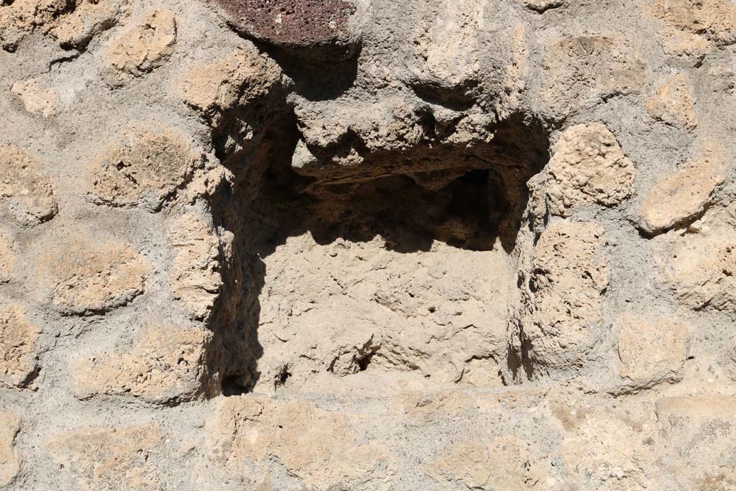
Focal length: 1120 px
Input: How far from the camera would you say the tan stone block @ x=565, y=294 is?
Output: 4.8 ft
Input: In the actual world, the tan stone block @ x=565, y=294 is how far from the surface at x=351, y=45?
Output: 1.4 ft
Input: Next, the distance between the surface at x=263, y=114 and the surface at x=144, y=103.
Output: 0.5 ft
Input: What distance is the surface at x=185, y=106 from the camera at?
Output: 4.7 ft
